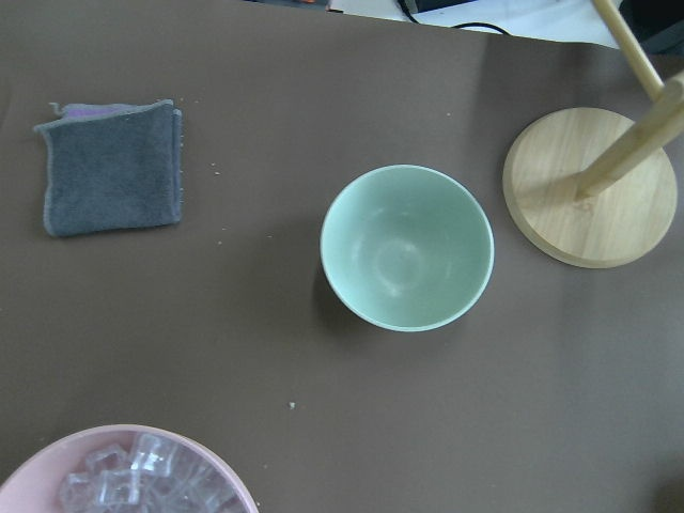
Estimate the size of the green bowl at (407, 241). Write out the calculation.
Physical size ≈ 13.4 cm
Edges: (321, 247), (493, 247)
Size in pixels = 493 - 321 = 172 px
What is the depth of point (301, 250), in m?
0.449
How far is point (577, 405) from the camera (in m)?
0.408
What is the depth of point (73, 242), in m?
0.460
